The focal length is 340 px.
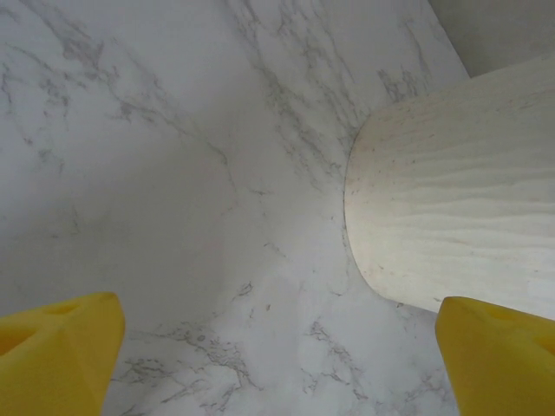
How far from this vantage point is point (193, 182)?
8.55 inches

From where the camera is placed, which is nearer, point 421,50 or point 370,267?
point 370,267

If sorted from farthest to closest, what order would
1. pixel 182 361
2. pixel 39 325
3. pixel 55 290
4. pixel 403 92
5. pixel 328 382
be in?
pixel 403 92, pixel 328 382, pixel 182 361, pixel 55 290, pixel 39 325

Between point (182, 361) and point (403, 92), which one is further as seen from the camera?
point (403, 92)

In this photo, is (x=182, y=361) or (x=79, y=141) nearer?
(x=79, y=141)

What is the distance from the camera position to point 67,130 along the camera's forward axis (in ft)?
0.559

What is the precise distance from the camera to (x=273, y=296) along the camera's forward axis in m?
0.261

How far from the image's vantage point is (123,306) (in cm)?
18.8

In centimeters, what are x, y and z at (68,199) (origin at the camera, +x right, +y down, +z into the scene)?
(-10.5, -0.3, 17.1)

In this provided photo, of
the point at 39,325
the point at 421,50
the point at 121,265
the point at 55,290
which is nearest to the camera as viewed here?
the point at 39,325

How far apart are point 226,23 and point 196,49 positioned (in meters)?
0.035

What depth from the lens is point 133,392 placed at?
7.49 inches

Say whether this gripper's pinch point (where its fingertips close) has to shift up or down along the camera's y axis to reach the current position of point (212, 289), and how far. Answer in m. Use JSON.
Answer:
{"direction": "down", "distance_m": 0.026}

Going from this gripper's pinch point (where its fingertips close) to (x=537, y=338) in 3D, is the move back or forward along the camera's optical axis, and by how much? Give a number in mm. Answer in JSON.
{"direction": "back", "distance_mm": 24}

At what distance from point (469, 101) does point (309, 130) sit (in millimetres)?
124

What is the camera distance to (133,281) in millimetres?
191

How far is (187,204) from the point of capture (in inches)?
8.43

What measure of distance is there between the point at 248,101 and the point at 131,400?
0.671 feet

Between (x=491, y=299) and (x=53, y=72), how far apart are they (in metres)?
0.304

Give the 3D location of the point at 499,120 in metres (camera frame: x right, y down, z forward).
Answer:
(0.150, -0.058, 0.226)

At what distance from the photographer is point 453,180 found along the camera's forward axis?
0.239m

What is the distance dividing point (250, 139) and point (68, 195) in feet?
0.407

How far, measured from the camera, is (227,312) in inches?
9.17

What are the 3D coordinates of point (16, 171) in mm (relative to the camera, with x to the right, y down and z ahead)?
(-121, -16, 157)

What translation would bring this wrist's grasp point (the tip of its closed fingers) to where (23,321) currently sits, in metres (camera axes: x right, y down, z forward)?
(-0.057, -0.004, -0.021)

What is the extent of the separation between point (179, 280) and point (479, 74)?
0.625 meters

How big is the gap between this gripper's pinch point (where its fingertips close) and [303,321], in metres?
0.199
